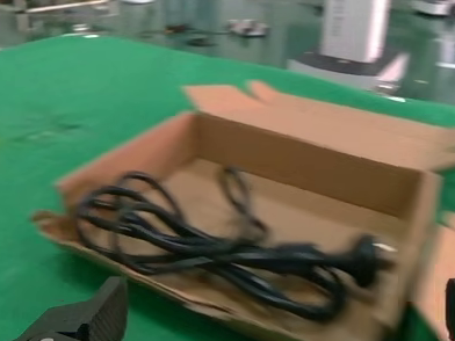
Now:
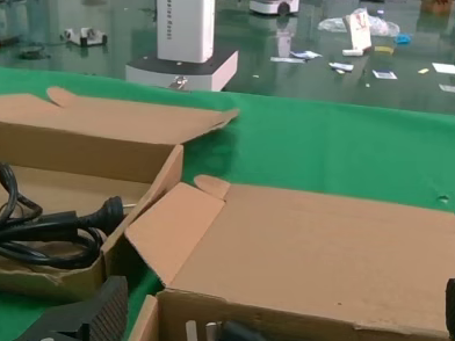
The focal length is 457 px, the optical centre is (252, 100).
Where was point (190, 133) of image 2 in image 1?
[430, 156]
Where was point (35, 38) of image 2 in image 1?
[200, 27]
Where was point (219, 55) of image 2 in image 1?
[386, 55]
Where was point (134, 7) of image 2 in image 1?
[292, 1]
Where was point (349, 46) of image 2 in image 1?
out of view
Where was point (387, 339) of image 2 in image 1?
out of view
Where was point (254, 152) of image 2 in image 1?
out of view
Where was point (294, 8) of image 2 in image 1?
out of view
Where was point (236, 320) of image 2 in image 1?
out of view
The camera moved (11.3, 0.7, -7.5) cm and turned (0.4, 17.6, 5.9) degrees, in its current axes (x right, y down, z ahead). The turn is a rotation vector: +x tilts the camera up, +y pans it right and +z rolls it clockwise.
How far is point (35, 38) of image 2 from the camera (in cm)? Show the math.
In image 1: (200, 27)
Lens distortion: small
With the camera's turn undone = (200, 27) rotated by (-0.4, -17.6, -5.9) degrees = (40, 38)
Shift in x = 40 - 35 = 5 px, too small to triangulate
Depth ~ 409.9 cm
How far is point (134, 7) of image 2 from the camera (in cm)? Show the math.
In image 1: (292, 1)
Lens distortion: small
With the camera's turn undone = (292, 1) rotated by (-0.4, -17.6, -5.9) degrees = (140, 6)
Shift in x = 140 - 134 = 6 px, too small to triangulate
Depth ~ 567.8 cm
